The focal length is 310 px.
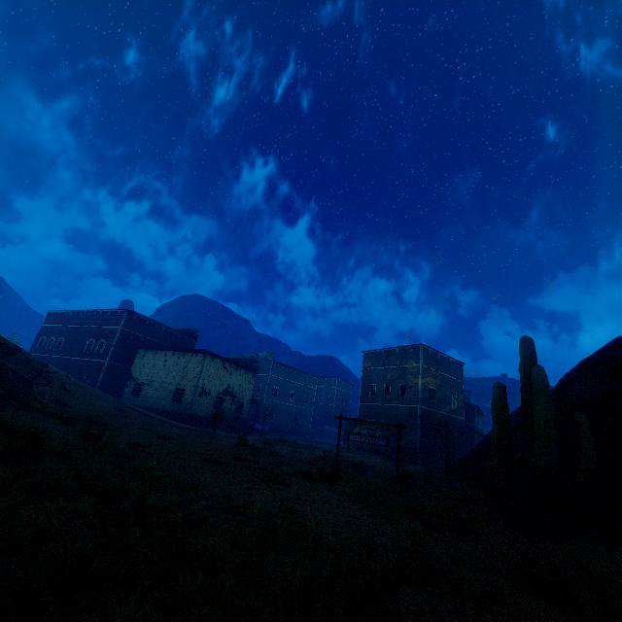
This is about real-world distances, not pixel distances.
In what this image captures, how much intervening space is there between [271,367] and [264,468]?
4414 cm

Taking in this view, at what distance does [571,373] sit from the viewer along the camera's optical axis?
384 inches

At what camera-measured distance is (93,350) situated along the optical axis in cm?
3609

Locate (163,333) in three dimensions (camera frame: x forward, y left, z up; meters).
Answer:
(41.34, 19.57, -3.04)

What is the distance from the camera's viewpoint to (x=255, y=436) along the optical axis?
98.9 ft

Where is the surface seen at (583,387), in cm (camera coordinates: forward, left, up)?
(901, -790, -221)

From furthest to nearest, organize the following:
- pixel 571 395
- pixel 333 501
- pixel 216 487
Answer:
pixel 571 395 → pixel 333 501 → pixel 216 487

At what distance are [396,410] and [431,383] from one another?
4480 mm

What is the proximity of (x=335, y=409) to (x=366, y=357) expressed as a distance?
37.8m

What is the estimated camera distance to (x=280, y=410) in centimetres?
5331

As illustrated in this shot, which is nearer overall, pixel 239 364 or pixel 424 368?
pixel 424 368

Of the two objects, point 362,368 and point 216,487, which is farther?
point 362,368

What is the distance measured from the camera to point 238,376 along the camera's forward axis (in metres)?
37.4

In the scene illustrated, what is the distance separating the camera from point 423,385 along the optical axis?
30.6 m

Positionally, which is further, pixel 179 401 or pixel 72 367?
pixel 72 367

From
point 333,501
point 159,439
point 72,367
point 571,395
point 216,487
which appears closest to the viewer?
point 216,487

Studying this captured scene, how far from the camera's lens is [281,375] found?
54.5m

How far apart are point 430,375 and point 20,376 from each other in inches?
1231

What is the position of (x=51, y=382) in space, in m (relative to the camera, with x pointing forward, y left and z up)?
(17.94, 14.94, -4.12)

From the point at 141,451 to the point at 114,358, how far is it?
31228 mm

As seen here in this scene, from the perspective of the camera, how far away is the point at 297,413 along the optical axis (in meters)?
56.2

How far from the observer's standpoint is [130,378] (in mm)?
35062

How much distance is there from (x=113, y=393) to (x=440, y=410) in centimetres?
3564
